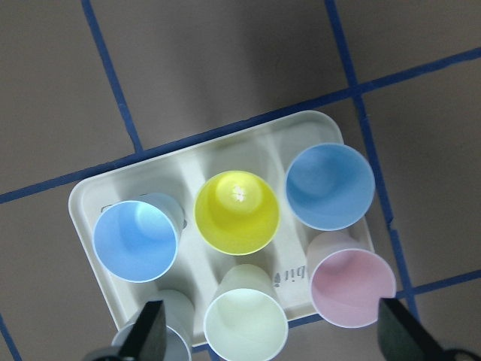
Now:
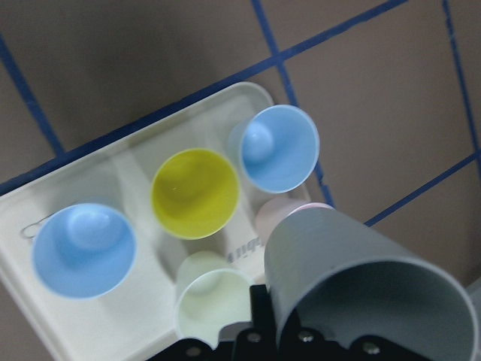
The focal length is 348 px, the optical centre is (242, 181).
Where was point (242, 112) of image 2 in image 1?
[307, 139]
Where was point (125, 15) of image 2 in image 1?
[214, 37]
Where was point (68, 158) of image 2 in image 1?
[144, 155]
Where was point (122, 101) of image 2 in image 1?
[197, 114]
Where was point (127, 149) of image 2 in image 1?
[193, 156]
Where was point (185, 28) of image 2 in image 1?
[266, 52]
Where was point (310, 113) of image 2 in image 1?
[382, 150]
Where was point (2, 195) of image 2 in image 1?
[90, 177]
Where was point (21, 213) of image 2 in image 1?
[101, 194]
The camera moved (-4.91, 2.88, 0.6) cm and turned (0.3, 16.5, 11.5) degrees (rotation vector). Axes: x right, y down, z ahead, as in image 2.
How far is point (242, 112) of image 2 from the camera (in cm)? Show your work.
In image 1: (307, 139)
Lens distortion: small
Without the rotation = (307, 139) rotated by (-0.3, -16.5, -11.5) degrees = (197, 139)
Shift in x = 197 - 242 = -45 px
Pixels from centre = 197 - 242 = -45 px
Depth = (focal length × move right - pixels from centre × move ahead) / shift = (348 × (-4.91) - (-45) × 0.6) / (-45) = (-1708.68 - (-27)) / (-45) = -1681.68 / (-45) = 37.4 cm
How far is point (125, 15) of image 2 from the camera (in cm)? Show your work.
In image 1: (214, 37)
Lens distortion: small
Without the rotation = (214, 37) rotated by (-0.3, -16.5, -11.5) degrees = (77, 47)
Shift in x = 77 - 125 = -48 px
Pixels from centre = 77 - 242 = -165 px
Depth = (focal length × move right - pixels from centre × move ahead) / shift = (348 × (-4.91) - (-165) × 0.6) / (-48) = (-1708.68 - (-99)) / (-48) = -1609.68 / (-48) = 33.5 cm
